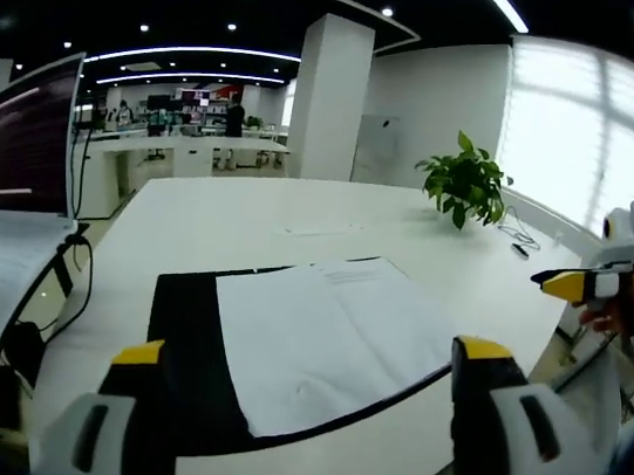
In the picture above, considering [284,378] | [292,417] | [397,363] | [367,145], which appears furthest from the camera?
[367,145]

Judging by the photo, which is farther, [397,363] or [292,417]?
[397,363]

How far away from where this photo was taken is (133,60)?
10.988 ft

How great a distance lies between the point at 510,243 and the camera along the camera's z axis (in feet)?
2.824

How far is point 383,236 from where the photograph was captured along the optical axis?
697mm

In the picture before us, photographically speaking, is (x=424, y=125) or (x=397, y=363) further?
(x=424, y=125)

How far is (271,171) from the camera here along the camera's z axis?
4.705m

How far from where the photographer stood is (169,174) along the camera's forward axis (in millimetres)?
3540

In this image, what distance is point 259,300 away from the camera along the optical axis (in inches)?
14.85

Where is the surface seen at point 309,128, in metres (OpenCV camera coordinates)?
(-0.079, -1.290, 2.707)

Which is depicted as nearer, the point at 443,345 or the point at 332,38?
the point at 443,345

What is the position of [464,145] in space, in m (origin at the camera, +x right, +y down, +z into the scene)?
(0.618, -0.378, 0.843)

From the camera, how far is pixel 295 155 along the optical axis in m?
2.995

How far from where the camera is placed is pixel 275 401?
0.736ft

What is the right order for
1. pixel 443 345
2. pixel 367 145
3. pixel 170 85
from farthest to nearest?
pixel 170 85 > pixel 367 145 > pixel 443 345

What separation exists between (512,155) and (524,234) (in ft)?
4.357

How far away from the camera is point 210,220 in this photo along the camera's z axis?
2.023ft

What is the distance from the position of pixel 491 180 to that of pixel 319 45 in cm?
265.8

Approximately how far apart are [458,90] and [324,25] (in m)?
1.816

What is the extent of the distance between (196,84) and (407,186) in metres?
6.644

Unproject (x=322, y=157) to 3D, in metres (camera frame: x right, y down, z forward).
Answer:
(0.075, -0.999, 2.963)

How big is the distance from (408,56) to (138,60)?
228.76 inches

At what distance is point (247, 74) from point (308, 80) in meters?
4.632
